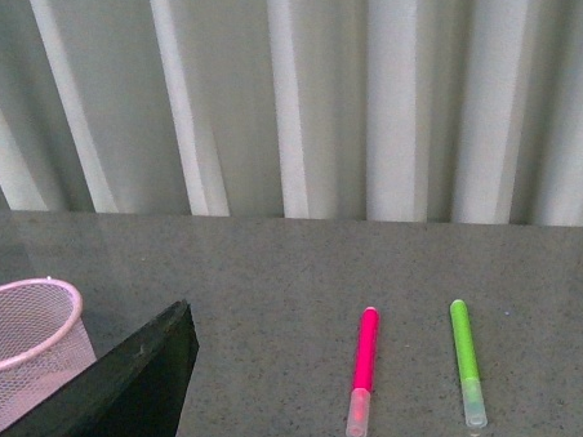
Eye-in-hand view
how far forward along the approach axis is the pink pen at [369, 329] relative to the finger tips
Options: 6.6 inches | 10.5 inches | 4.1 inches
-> 10.5 inches
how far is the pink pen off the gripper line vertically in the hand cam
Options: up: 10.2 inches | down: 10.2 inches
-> down: 10.2 inches
